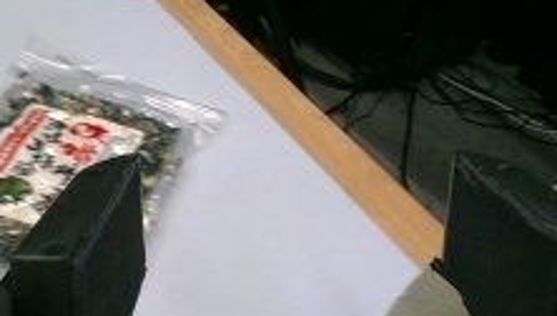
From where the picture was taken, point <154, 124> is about 0.462 m away.
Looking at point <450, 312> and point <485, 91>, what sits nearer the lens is point <450, 312>.
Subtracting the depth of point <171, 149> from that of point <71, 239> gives -0.378 m.
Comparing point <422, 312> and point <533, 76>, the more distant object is point <533, 76>.
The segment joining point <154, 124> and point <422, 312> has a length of 0.299 m.
